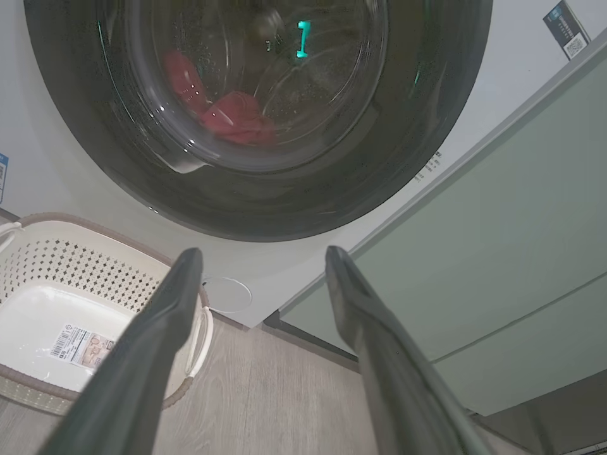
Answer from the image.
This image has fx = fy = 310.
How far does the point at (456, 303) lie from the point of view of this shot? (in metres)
The depth is 0.687 metres.
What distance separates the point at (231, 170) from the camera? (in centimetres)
47.2 centimetres or so.
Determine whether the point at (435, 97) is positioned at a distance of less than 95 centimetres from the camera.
Yes
